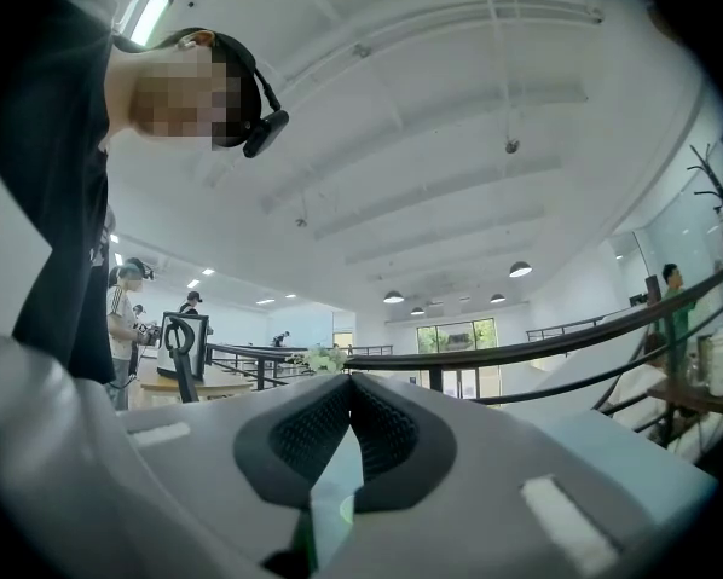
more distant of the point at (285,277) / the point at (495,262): The point at (495,262).
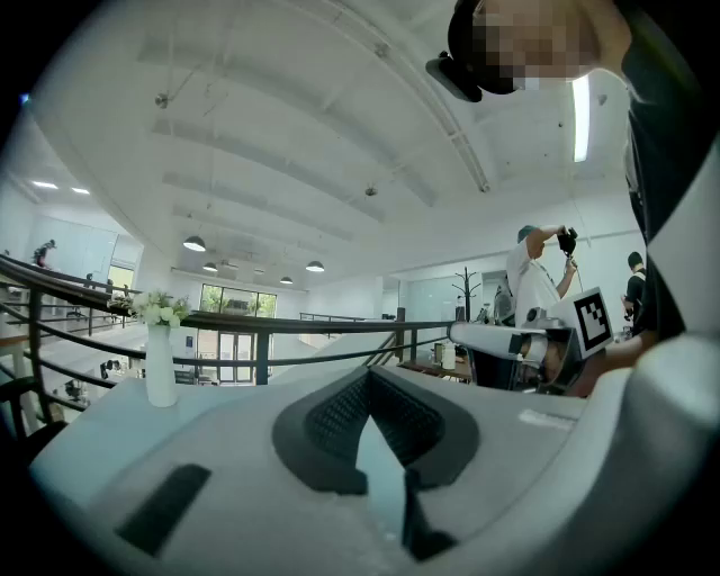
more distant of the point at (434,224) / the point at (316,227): The point at (316,227).
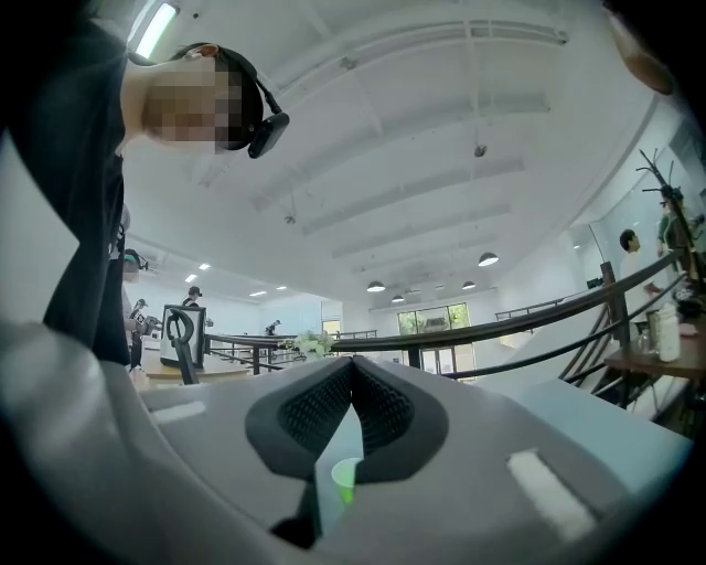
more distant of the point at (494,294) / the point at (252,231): The point at (494,294).
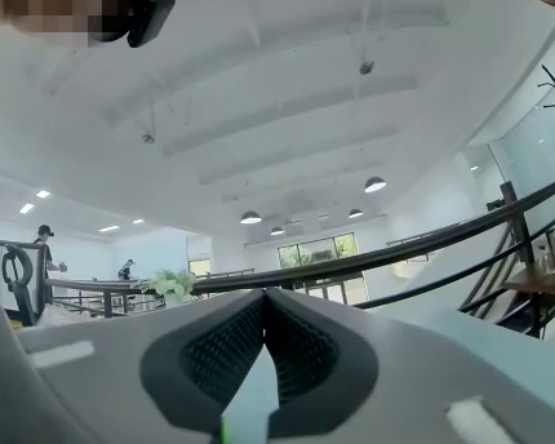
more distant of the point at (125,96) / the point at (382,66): The point at (382,66).
